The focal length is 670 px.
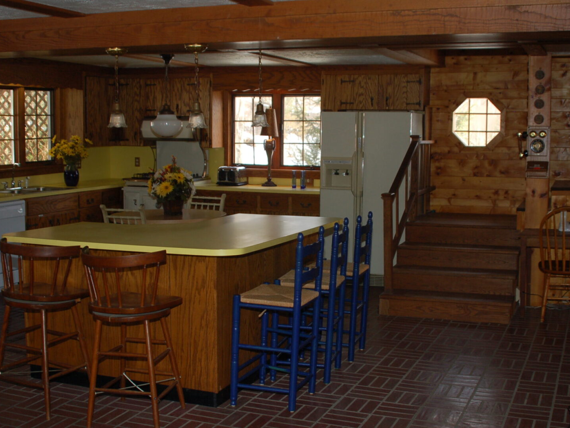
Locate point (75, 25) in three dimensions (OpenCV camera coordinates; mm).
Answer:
(-1492, -1335, 4803)

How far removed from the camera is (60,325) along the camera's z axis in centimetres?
421

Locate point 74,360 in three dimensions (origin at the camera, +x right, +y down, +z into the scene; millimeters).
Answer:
(-1313, 914, 4210)

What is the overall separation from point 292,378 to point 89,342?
1333 mm

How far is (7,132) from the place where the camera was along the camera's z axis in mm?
7439

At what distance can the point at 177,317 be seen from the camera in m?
3.88

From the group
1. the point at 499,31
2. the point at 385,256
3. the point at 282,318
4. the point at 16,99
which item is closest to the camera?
the point at 499,31

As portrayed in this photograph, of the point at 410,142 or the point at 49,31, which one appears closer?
the point at 49,31

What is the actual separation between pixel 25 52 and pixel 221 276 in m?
2.55

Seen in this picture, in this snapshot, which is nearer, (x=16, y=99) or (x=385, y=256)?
(x=385, y=256)

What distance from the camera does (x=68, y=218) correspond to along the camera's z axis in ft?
24.5

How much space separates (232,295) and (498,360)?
2025 millimetres

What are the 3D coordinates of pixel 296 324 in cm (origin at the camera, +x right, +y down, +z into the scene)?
(6, 61, 369)

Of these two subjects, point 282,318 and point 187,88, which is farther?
point 187,88

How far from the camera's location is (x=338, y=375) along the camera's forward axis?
4361 mm

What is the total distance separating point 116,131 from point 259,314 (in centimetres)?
491

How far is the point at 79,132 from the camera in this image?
322 inches

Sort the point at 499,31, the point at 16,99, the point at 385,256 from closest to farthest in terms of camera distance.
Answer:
the point at 499,31
the point at 385,256
the point at 16,99

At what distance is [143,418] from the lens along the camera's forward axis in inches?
144

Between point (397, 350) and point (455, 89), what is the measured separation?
3.69 m

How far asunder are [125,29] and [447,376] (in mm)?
3201

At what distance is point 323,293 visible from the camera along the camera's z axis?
429cm

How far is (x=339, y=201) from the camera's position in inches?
280
